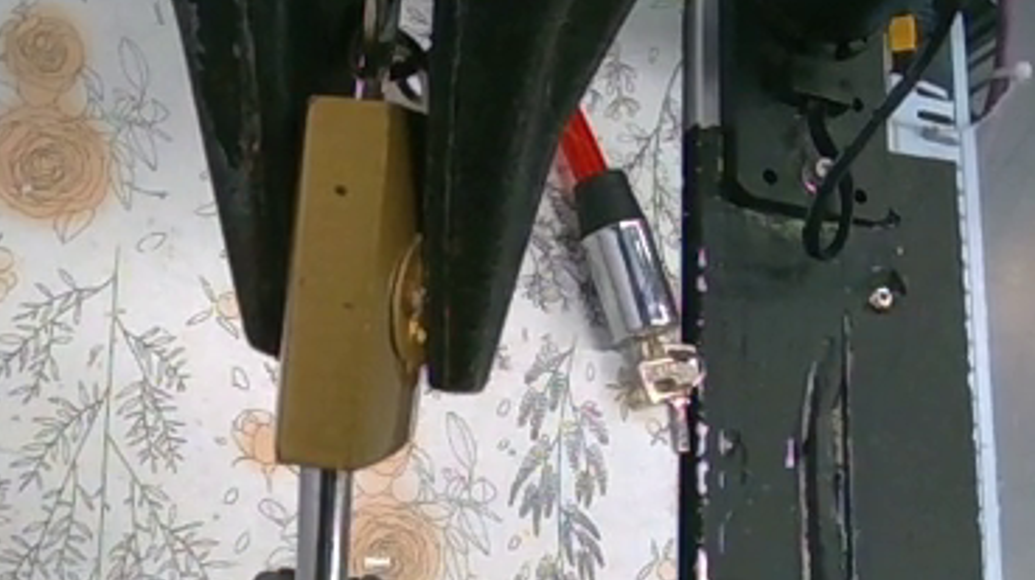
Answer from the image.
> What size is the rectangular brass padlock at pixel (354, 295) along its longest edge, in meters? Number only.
0.031
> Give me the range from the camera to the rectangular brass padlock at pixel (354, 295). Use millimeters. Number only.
103
